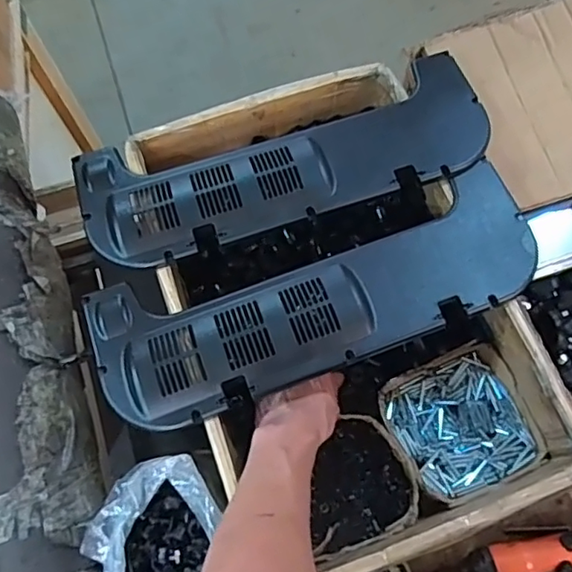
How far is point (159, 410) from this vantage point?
0.568 metres

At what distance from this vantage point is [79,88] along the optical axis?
2.002 metres

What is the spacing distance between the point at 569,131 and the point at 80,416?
68.3 cm

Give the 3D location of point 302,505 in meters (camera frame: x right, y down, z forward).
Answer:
(0.014, 0.183, 0.495)

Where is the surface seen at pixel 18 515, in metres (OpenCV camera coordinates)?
(-0.245, 0.209, 0.545)

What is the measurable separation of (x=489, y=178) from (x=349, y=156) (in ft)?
0.531

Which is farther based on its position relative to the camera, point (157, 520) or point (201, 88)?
point (201, 88)

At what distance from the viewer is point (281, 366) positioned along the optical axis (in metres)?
0.576

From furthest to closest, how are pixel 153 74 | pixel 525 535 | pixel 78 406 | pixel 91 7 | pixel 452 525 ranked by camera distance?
pixel 91 7
pixel 153 74
pixel 525 535
pixel 78 406
pixel 452 525

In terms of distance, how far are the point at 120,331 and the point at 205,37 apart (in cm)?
134.1

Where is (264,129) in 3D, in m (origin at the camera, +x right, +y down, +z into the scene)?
(-0.029, -0.210, 0.759)

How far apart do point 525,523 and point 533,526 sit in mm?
10

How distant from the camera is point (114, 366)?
58.7 centimetres

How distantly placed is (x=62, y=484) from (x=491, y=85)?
69.2 centimetres

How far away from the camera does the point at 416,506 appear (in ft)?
2.069

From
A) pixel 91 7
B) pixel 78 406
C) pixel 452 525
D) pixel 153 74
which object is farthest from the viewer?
pixel 91 7

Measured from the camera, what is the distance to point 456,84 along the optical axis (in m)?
0.687

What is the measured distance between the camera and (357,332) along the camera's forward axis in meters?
0.584

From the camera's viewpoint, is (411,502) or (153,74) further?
(153,74)

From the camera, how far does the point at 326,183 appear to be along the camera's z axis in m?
0.638

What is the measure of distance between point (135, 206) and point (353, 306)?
26.4cm

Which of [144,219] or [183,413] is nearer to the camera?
[183,413]

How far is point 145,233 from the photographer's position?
62.5cm
